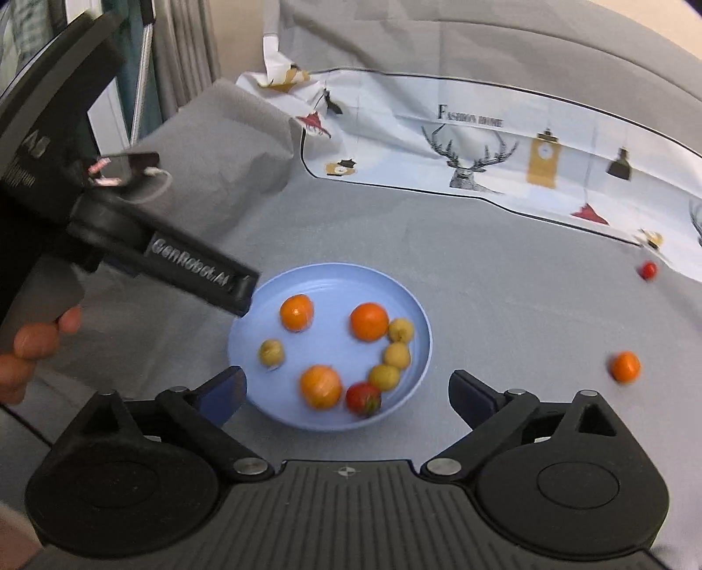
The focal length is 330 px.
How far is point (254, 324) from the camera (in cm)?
33.1
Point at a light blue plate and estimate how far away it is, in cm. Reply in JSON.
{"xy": [334, 274], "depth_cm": 37.2}
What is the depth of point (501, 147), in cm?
52.6
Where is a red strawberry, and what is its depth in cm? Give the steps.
Pixel: (363, 398)
Edges: (345, 400), (381, 400)
Span in pixels = 381 - 345 = 36 px
Actual span ~ 3.0 cm
Distance = focal length * actual span / span in pixels = 330 * 3.0 / 36 = 27.5 cm
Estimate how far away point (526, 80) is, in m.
0.433
